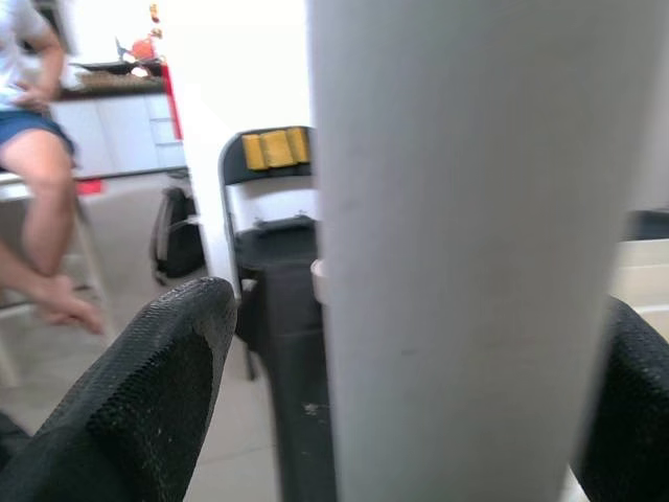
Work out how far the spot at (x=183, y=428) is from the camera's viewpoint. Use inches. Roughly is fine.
It's roughly 3in from the lens.
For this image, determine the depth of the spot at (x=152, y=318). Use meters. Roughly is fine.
I'd estimate 0.07m.
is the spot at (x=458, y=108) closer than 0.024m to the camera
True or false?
False.
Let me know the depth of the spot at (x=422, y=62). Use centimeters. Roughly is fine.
I'd say 4cm.
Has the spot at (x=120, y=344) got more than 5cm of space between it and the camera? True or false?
True.
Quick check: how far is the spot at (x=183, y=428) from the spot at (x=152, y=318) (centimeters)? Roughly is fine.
I'd say 2cm.
